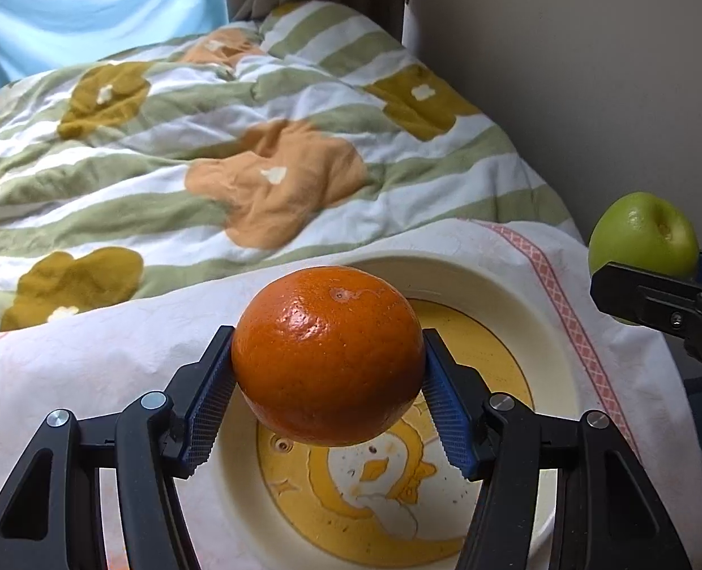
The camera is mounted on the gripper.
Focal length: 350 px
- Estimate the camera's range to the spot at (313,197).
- 492 millimeters.
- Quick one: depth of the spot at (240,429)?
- 156 millimeters.
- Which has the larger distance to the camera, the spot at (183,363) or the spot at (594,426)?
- The spot at (183,363).
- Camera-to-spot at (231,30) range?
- 744 millimeters.
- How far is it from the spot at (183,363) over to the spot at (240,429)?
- 60 millimeters.
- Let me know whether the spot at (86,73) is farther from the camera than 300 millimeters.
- Yes.
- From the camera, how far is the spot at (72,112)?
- 515 millimeters.
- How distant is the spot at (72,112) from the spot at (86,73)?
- 125 millimeters.
